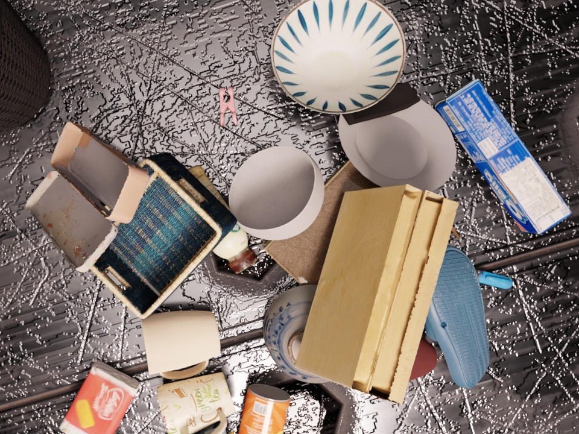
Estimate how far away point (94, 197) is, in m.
0.712
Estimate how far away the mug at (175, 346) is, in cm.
79.6
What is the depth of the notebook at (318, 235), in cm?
79.6
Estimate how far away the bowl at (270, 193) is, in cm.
76.9
